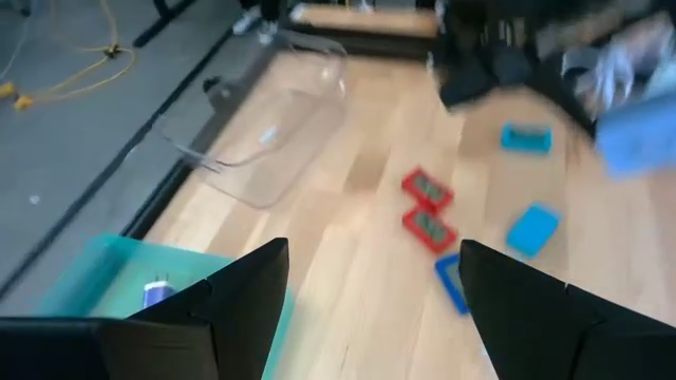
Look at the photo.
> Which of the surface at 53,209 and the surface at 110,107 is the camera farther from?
I'd go with the surface at 110,107.
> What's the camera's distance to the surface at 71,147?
I'd estimate 1.96 m.
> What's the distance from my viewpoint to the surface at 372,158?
0.51 m, roughly.
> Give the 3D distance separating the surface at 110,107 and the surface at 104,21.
Somewhere around 1.25 m.
